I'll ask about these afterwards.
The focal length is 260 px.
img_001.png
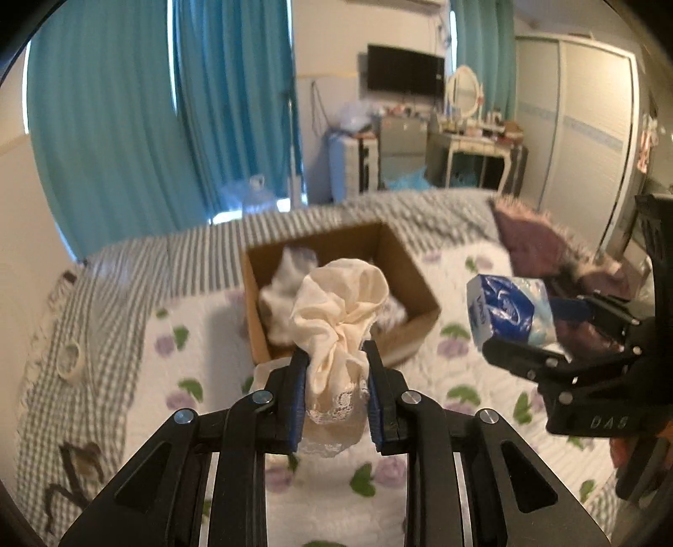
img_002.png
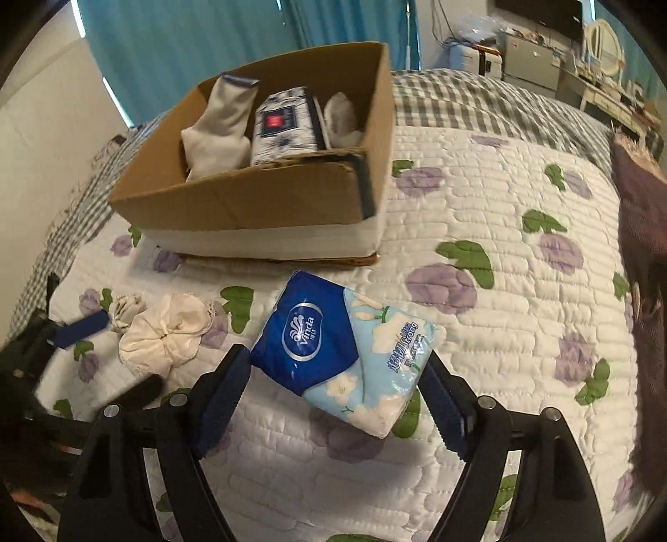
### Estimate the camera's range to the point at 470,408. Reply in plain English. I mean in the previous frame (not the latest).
Measured from the camera, the point at 470,408 is 0.28 metres away.

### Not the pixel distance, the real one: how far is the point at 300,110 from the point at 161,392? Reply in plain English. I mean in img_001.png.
The 3D distance between the point at 300,110 and the point at 161,392 comes to 2.08 metres.

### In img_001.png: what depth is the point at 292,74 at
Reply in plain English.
The estimated depth of the point at 292,74 from the camera is 1.53 metres.

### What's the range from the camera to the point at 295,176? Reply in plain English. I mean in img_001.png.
The distance from the camera to the point at 295,176 is 2.00 metres.

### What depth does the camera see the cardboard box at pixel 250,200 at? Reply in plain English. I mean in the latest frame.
From where the picture was taken, the cardboard box at pixel 250,200 is about 0.13 metres away.

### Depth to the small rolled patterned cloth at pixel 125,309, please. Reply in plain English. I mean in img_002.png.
Relative to the camera, the small rolled patterned cloth at pixel 125,309 sits at a depth of 0.18 metres.

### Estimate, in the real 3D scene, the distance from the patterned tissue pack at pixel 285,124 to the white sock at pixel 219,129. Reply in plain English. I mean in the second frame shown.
In the real scene, the patterned tissue pack at pixel 285,124 and the white sock at pixel 219,129 are separated by 0.10 metres, point to point.

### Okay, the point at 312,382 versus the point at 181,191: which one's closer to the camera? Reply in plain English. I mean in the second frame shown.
In the comparison between the point at 312,382 and the point at 181,191, the closer to the camera is the point at 312,382.

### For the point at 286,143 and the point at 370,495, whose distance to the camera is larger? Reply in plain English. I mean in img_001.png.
Looking at the point at 286,143 and the point at 370,495, the one further back is the point at 286,143.

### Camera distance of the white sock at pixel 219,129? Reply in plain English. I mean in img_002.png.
In camera coordinates, the white sock at pixel 219,129 has a depth of 0.20 metres.

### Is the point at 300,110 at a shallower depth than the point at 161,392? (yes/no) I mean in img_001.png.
No

